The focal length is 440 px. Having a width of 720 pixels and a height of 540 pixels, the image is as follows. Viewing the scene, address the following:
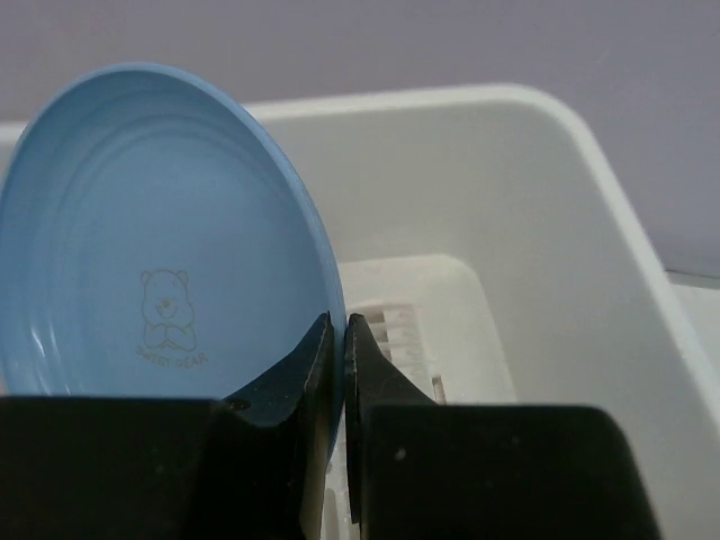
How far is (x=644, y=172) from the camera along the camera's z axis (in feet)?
1.033

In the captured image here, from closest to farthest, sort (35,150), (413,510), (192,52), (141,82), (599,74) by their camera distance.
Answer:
(413,510) < (141,82) < (35,150) < (599,74) < (192,52)

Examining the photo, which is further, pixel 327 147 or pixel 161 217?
pixel 327 147

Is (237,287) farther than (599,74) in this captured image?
No

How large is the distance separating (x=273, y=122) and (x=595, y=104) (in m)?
0.198

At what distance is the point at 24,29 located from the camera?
289 mm

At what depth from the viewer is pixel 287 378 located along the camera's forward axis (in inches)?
3.57

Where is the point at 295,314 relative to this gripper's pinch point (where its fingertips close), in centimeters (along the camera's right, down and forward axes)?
(-1.6, -0.3, 0.5)

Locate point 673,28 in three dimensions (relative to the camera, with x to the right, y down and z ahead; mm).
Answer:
(161, -128, 224)

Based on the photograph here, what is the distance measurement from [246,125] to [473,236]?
0.689 ft

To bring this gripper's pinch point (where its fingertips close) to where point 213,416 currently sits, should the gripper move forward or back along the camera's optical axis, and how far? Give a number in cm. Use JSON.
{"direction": "back", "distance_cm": 11.3}

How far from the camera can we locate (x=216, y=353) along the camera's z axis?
0.540 feet

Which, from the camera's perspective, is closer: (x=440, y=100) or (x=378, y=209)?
(x=440, y=100)

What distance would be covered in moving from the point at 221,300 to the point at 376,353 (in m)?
0.081

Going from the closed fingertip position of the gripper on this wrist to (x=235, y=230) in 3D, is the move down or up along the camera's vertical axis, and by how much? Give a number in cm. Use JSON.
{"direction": "up", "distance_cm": 3.4}

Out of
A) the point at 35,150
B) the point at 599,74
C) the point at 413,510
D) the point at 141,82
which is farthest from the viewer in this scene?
the point at 599,74

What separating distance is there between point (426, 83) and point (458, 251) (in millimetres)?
125

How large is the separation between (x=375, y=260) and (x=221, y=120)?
0.209 m

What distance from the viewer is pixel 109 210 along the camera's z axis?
0.180m

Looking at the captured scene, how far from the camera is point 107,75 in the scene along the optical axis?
155mm

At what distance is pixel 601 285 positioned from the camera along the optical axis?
219 mm

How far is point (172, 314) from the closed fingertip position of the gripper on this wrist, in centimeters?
7.1

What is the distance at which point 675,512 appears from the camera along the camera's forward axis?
0.608 feet

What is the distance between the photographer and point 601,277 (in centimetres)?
21.8

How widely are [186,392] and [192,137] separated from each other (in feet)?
0.317

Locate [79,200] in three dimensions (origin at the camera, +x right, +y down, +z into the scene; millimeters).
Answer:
(-119, -32, 185)

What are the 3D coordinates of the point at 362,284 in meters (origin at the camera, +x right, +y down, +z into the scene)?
(0.002, 0.006, 0.344)
